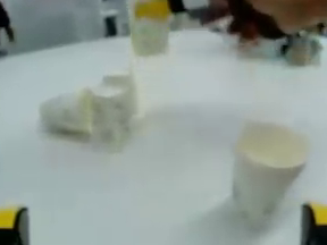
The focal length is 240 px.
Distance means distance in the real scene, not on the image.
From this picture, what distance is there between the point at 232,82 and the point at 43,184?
1.655 feet

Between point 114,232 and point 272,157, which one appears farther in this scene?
point 114,232

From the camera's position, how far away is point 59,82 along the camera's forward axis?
599 millimetres

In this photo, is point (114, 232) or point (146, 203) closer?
point (114, 232)

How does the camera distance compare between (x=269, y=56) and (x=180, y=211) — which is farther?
(x=269, y=56)

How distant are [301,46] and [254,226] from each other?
763mm

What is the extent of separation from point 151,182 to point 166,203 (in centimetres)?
4.1

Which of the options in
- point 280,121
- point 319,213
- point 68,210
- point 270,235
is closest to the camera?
point 319,213

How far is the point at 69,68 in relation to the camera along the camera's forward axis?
70.7 cm

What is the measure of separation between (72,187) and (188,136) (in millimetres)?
197

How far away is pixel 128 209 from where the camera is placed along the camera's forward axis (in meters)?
0.255

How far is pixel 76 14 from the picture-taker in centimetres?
104.6

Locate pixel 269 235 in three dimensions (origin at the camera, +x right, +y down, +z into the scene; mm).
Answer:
(112, 120, 218)

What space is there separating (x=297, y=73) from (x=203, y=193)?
0.628m

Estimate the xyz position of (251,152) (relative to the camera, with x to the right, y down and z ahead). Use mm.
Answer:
(74, 26, 193)

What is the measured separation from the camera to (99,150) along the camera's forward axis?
351 millimetres

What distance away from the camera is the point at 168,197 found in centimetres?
27.4

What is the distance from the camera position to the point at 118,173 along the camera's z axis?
1.003 feet

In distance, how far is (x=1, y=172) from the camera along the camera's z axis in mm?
286

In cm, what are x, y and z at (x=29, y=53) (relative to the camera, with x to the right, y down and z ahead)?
(-60.6, -30.2, 93.8)

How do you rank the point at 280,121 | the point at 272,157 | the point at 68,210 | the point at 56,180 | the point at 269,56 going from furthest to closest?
the point at 269,56, the point at 280,121, the point at 56,180, the point at 68,210, the point at 272,157

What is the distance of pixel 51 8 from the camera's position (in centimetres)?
97.2

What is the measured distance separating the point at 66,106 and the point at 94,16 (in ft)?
3.022
